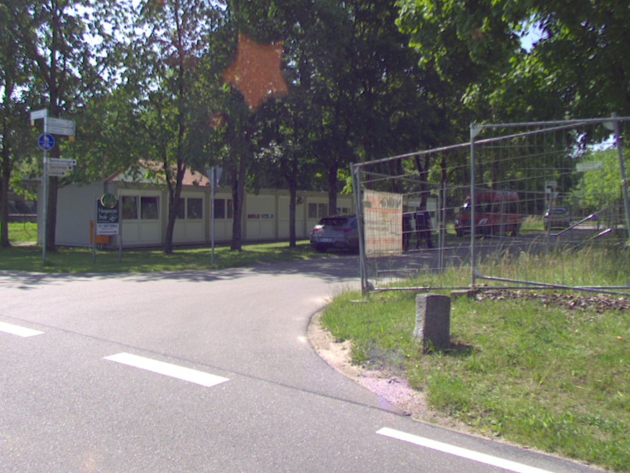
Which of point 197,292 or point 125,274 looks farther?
point 125,274

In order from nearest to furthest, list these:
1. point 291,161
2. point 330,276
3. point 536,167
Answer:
1. point 330,276
2. point 291,161
3. point 536,167

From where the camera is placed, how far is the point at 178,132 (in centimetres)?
2153

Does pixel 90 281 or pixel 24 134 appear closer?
pixel 90 281

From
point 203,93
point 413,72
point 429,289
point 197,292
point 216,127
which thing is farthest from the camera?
point 413,72

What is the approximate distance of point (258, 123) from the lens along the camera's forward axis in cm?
2460

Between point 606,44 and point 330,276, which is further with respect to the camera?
point 330,276

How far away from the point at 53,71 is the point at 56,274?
12.5 meters

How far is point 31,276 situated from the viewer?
1368cm

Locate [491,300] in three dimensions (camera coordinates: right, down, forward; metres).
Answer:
(2.00, 0.71, 7.39)

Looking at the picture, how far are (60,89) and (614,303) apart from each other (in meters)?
21.7

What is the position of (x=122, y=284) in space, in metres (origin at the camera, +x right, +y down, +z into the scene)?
(-3.81, 0.94, 11.91)

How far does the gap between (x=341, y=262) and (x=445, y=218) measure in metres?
6.82

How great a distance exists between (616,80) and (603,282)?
223 inches

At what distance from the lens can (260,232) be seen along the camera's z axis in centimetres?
3485

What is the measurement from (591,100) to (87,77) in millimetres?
19040

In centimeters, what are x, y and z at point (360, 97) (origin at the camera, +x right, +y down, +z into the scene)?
(213, -636, 2895)

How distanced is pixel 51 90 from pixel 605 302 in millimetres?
21274

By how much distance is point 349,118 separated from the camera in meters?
28.8

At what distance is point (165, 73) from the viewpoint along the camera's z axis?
917 inches

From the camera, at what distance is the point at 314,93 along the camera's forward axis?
2453 cm

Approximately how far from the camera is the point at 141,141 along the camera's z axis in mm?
19291

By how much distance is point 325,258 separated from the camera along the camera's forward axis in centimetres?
2038
